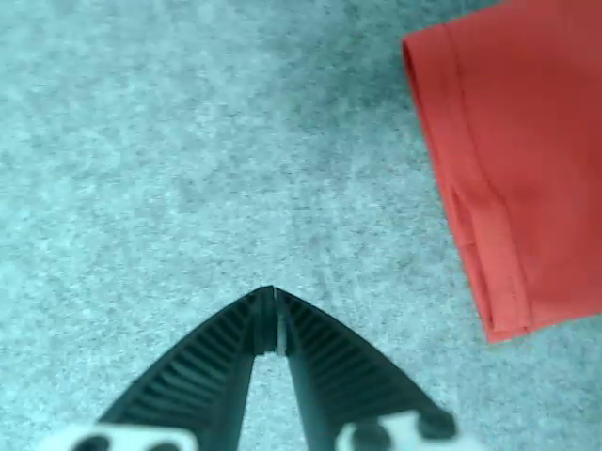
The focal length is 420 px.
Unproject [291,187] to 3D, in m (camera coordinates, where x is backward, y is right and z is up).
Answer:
(-0.212, -0.004, 0.019)

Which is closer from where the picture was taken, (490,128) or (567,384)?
(490,128)

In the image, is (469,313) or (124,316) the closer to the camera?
(469,313)

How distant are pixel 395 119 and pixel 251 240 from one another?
9.4 centimetres

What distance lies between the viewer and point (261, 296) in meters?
0.127

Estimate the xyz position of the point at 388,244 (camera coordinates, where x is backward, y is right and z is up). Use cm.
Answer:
(-21.4, 4.5, -0.9)

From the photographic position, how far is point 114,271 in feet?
0.786

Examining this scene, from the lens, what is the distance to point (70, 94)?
0.216m

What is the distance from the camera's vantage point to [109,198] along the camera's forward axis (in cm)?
22.8

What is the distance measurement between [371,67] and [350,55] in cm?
1.1

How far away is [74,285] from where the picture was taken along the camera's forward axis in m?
0.246

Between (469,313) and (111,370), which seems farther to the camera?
(111,370)

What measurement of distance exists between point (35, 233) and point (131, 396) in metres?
0.196

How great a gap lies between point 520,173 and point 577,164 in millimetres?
24

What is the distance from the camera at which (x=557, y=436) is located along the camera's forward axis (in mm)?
227

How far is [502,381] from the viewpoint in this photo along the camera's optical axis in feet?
0.736

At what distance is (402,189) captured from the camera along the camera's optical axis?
20.5 cm
